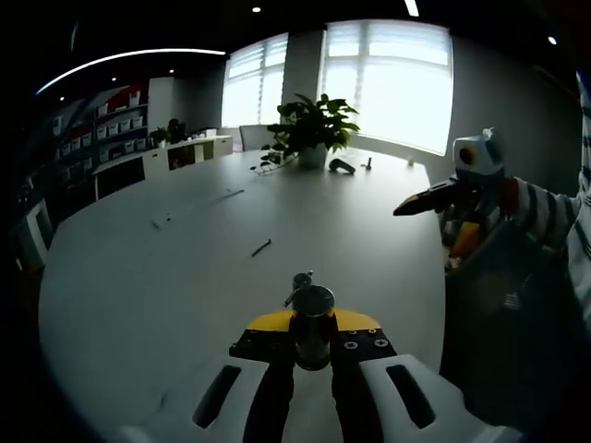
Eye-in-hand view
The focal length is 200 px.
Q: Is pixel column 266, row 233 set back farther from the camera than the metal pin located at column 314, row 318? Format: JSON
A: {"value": true}
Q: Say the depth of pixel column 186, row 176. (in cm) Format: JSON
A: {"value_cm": 70.2}
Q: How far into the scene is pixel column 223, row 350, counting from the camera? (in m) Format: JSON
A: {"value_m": 0.167}
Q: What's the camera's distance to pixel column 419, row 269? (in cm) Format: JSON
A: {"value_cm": 30.9}
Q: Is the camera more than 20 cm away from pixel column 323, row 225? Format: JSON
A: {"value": true}
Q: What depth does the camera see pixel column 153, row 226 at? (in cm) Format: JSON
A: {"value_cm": 35.7}
